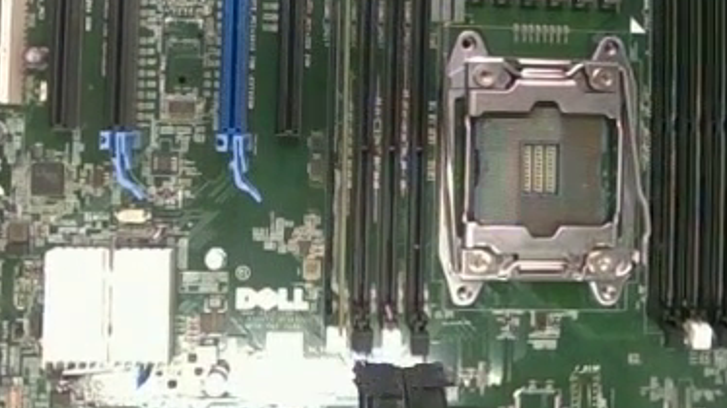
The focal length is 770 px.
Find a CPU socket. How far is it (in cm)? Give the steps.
Pixel: (541, 164)
Opposite edges: (544, 61), (544, 280)
Span in the image = 280 - 61 = 219 px
Physical span ≈ 8.3 cm
Distance = focal length * physical span / span in the image = 770 * 8.3 / 219 = 29.2 cm
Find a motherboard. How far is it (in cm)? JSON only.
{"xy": [354, 70], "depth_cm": 29.0}
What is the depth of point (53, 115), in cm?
27.5
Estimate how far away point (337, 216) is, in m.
0.285
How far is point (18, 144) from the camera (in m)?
0.281
